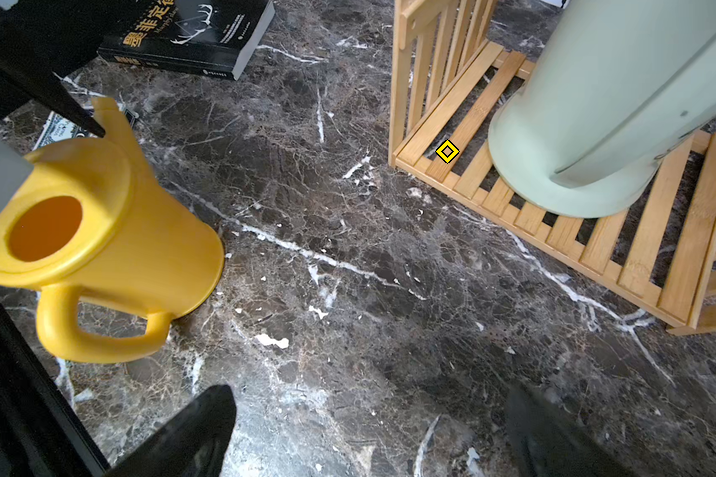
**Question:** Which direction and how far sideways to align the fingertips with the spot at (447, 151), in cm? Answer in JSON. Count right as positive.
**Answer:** {"right_cm": 8.1}

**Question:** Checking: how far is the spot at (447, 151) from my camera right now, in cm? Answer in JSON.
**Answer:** {"answer_cm": 29.1}

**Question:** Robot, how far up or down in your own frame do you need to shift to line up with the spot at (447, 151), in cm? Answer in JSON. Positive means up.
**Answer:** {"up_cm": 3.0}

